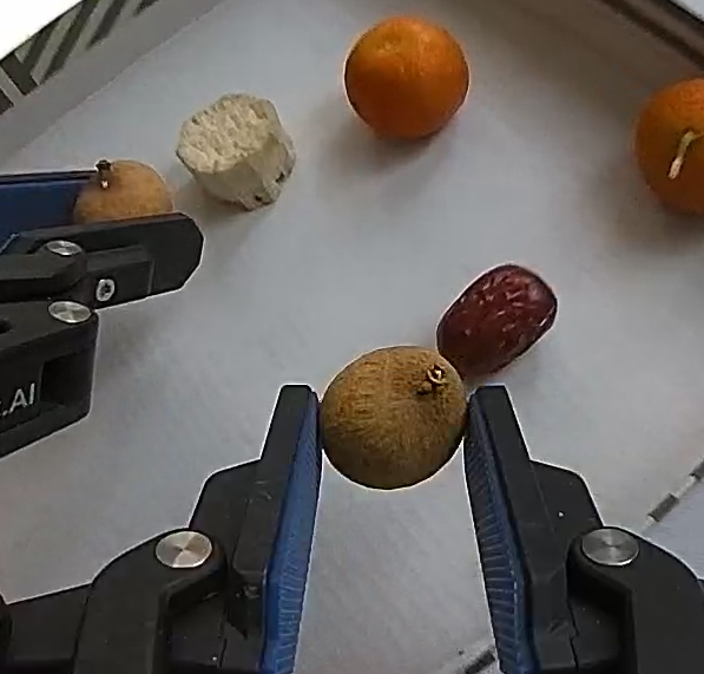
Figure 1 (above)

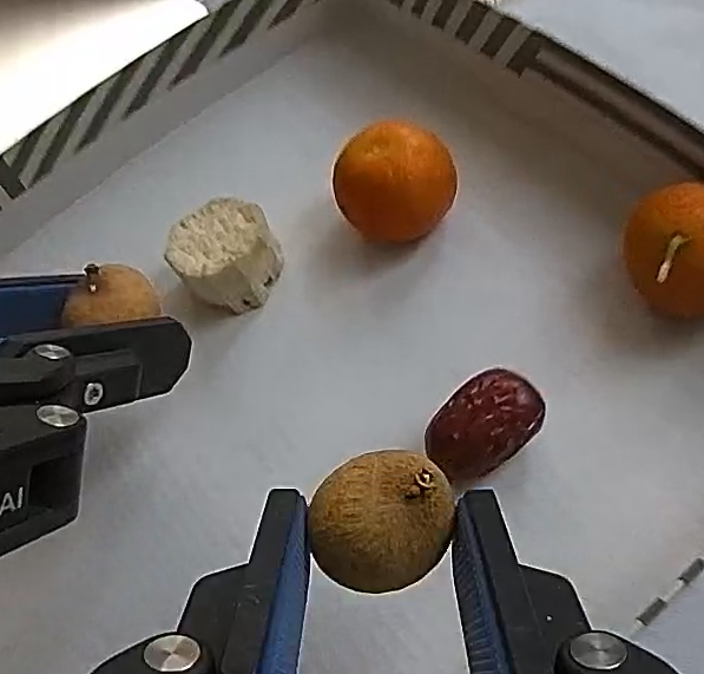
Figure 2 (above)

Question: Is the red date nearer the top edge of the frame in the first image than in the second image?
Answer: yes

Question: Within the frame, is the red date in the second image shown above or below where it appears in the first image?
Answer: below

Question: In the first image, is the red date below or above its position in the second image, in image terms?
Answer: above

